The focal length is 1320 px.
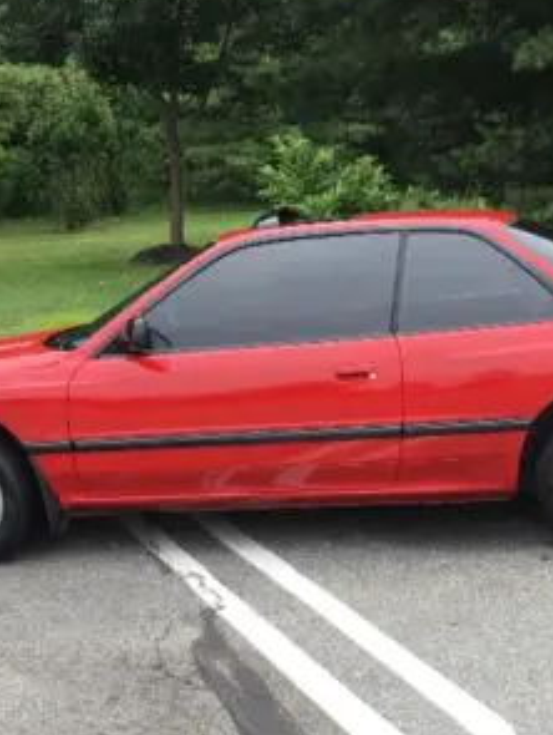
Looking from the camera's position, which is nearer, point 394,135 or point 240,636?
point 240,636

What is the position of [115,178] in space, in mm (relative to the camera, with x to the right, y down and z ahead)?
(-3838, -4491, 32108)

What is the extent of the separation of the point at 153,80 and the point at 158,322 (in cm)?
1456

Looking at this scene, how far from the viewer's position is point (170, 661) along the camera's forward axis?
4275 mm

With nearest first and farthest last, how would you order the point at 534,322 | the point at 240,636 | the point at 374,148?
the point at 240,636, the point at 534,322, the point at 374,148

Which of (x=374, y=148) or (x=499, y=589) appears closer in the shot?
(x=499, y=589)

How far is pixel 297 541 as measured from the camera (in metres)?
5.61

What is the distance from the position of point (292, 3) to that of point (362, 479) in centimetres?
1154

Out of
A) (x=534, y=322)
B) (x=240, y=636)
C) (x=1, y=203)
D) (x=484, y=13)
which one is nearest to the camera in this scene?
(x=240, y=636)

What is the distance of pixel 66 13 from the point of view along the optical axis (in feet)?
59.4

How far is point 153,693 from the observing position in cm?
400

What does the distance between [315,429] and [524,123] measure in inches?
373

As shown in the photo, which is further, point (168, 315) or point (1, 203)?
point (1, 203)

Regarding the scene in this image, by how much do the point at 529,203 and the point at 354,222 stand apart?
26.6 ft

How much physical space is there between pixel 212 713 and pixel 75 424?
6.00ft

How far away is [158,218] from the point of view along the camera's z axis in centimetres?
3202

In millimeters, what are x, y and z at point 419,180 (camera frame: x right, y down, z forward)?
(1591, -2058, 14833)

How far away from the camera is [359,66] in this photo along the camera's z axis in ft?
46.5

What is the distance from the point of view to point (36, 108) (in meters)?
35.1

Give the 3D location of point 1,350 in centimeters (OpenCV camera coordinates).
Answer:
(-120, -7, 578)

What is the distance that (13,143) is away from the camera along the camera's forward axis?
35.5m

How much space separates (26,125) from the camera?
35385mm

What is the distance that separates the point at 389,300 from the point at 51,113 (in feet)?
98.8
